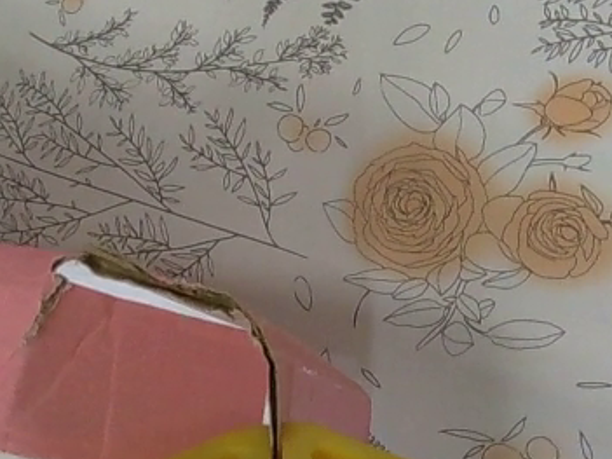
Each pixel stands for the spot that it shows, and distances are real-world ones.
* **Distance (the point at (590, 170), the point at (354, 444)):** 15 centimetres.
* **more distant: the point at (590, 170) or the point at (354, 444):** The point at (590, 170).
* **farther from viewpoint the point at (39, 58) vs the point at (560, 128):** The point at (39, 58).
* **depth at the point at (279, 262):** 22 centimetres.
